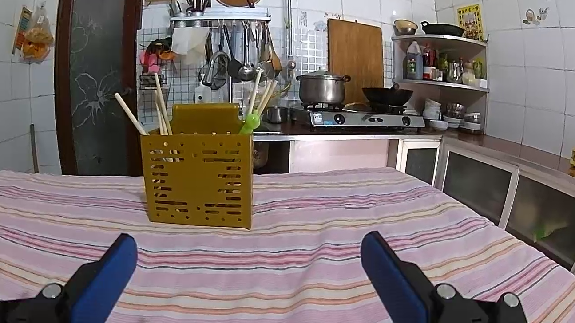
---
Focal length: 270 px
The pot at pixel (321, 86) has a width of seventeen centimetres.
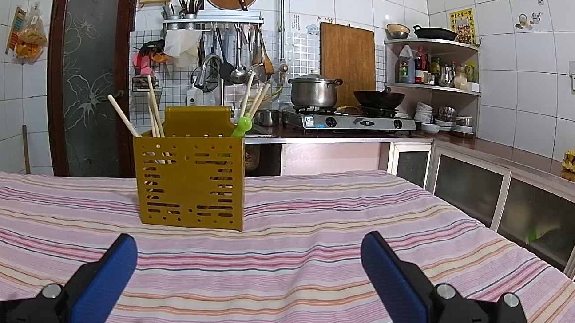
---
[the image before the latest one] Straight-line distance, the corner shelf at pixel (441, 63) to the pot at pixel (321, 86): one hundred eleven centimetres.
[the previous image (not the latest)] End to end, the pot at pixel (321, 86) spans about twenty-three centimetres.
